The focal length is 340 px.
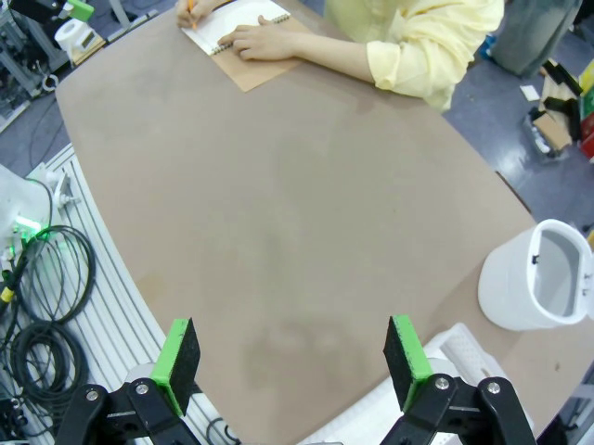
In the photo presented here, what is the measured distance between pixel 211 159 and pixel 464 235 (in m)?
0.428

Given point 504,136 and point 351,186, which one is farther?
point 504,136

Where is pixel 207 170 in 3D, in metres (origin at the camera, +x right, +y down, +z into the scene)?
(-0.146, -0.099, 0.531)

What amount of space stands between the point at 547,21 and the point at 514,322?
77.11 inches

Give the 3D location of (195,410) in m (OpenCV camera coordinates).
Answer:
(-0.186, 0.327, 0.536)

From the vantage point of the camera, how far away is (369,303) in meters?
0.463

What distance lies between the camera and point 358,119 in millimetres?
555

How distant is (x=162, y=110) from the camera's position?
1.878 feet

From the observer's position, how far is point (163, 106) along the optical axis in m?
0.576

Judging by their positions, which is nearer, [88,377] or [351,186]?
[351,186]

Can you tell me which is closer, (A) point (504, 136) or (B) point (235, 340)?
(B) point (235, 340)

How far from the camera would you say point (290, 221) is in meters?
0.502

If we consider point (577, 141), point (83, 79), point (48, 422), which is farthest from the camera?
point (577, 141)

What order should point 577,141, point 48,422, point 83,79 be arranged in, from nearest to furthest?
point 48,422, point 83,79, point 577,141

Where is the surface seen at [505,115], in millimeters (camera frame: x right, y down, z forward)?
(1220, -678, 1632)

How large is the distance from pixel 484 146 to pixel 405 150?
4.428ft

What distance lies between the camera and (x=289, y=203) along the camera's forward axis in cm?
51.0

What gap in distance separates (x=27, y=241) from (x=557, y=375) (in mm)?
1109

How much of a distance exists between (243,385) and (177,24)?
73.8 cm

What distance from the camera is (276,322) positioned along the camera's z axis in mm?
458

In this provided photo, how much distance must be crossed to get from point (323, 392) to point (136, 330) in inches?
15.10

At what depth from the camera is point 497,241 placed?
1.594ft

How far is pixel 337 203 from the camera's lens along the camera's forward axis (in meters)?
0.509
